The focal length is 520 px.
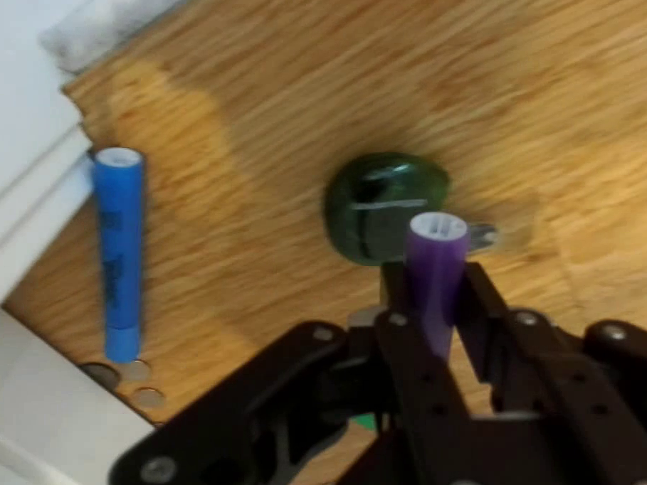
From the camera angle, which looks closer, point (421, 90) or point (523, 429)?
point (523, 429)

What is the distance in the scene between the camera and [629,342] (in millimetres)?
114

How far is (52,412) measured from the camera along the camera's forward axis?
0.902 ft

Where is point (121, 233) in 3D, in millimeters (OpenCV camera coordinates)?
(-87, -4, 229)

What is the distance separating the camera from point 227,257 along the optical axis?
25.4 centimetres

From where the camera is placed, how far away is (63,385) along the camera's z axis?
288mm

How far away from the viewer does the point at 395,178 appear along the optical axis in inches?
8.21

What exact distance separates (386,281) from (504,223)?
4.30 inches

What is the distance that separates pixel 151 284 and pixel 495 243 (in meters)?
0.17

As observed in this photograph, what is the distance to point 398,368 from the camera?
0.10 meters

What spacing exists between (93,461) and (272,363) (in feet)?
0.76

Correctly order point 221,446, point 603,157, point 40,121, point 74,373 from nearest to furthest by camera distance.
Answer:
point 221,446
point 40,121
point 603,157
point 74,373

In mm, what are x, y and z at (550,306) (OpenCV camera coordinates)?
(119, 33, 269)

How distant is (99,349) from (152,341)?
31mm

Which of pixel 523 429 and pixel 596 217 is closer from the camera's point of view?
pixel 523 429

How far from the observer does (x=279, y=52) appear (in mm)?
197

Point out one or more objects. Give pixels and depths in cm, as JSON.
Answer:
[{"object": "blue marker", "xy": [120, 258], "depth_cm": 23.6}, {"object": "purple marker", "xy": [435, 254], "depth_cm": 15.5}]

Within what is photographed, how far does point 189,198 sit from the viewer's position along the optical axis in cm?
23.5
